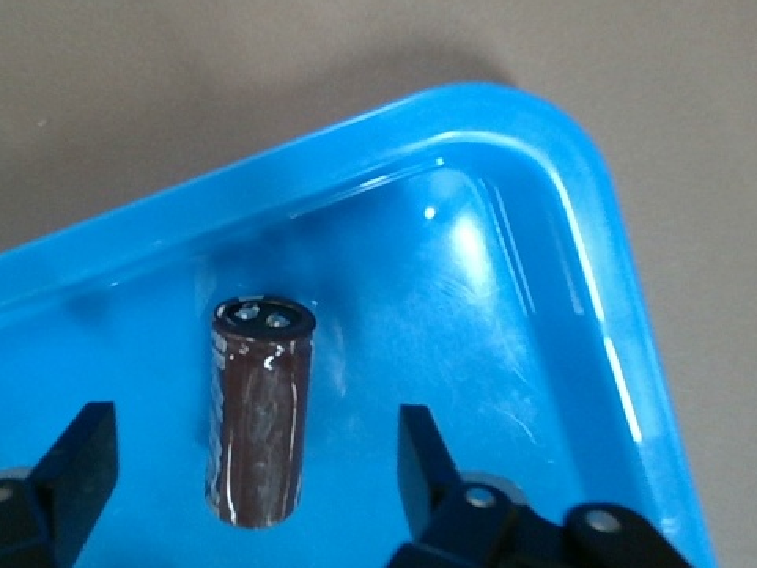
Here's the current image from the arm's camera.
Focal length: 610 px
the dark brown capacitor long side: 67 mm
depth reading for the blue tray: 178 mm
the dark brown capacitor width estimate: 27 mm
